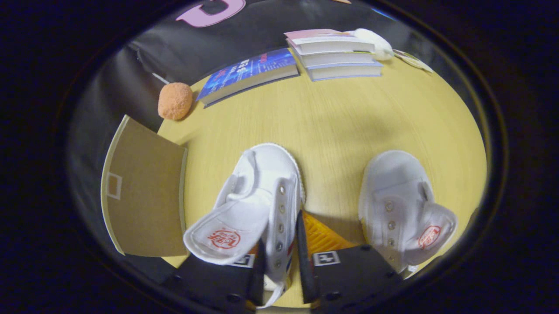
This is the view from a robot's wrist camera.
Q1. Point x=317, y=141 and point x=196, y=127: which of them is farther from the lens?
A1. point x=196, y=127

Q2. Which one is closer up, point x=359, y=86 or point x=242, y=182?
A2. point x=242, y=182

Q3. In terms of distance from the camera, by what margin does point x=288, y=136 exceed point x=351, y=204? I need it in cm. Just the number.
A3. 5.7

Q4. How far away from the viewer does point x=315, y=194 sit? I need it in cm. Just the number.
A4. 16.5

